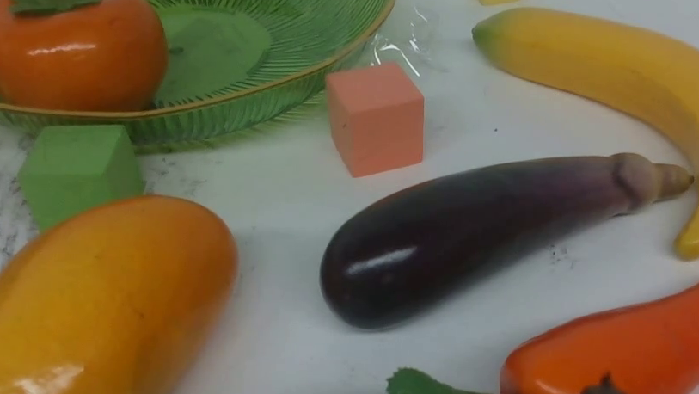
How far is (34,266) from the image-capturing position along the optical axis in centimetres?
24.5

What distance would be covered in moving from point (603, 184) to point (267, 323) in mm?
140

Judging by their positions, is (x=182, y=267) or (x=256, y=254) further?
(x=256, y=254)

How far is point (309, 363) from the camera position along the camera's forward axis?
0.276 metres

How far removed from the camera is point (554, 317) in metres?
0.285

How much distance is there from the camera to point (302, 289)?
12.03 inches

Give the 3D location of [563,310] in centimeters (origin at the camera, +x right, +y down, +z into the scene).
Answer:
(8.0, 4.3, 28.7)

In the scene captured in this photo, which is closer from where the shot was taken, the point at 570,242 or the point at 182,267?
the point at 182,267

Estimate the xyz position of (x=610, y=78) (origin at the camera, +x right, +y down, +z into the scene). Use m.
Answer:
(0.124, -0.056, 0.371)

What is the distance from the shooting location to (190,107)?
0.346 m

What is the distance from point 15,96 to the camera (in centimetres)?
36.3

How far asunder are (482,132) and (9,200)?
0.724ft

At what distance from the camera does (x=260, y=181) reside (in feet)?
1.184

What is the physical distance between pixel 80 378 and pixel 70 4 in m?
0.203

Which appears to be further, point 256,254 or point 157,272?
point 256,254

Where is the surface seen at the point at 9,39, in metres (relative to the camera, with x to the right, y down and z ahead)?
(-0.147, -0.068, 0.353)

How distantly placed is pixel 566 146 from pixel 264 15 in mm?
211

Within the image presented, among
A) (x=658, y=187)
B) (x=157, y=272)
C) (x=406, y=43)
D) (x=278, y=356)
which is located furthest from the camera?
(x=406, y=43)

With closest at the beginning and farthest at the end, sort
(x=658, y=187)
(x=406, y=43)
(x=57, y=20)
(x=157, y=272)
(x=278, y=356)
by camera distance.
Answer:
(x=157, y=272), (x=278, y=356), (x=658, y=187), (x=57, y=20), (x=406, y=43)

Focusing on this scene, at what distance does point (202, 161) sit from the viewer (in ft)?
1.232

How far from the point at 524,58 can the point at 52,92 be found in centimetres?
22.6

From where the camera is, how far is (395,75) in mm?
351

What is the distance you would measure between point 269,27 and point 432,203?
0.765ft
